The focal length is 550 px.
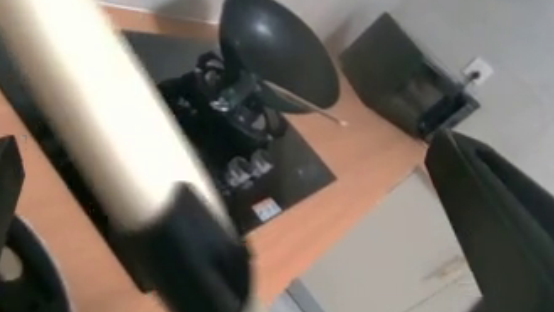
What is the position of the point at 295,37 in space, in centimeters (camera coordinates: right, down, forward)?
(2.5, -18.9, 89.0)

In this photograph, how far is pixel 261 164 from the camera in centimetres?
76.9

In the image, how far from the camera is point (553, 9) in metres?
1.56

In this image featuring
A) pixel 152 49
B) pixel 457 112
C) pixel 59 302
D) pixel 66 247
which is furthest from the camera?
pixel 457 112

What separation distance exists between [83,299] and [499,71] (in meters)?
1.44

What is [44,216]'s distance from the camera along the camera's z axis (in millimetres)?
478

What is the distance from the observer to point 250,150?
747 mm

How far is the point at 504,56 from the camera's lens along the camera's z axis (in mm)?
1607

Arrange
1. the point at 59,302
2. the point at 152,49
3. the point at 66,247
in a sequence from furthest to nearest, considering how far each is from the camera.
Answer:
the point at 152,49
the point at 66,247
the point at 59,302

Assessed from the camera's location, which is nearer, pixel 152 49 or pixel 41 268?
pixel 41 268

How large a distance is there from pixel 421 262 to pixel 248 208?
1210 millimetres

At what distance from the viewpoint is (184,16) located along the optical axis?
1024mm

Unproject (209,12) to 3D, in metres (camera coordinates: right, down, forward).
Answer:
(-0.136, -0.282, 1.066)

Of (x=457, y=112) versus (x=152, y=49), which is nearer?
(x=152, y=49)

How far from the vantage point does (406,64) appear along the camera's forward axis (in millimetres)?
1383

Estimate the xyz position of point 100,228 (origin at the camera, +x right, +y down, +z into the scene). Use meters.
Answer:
(-0.177, 0.072, 0.520)

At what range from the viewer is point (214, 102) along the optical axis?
71.6 cm

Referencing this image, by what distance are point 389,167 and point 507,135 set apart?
0.55 metres

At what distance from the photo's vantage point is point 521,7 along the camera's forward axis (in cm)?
158.3

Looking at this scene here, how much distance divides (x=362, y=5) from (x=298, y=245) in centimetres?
100.0

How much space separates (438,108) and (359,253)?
61.9cm

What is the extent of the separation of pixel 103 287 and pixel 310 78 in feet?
1.68
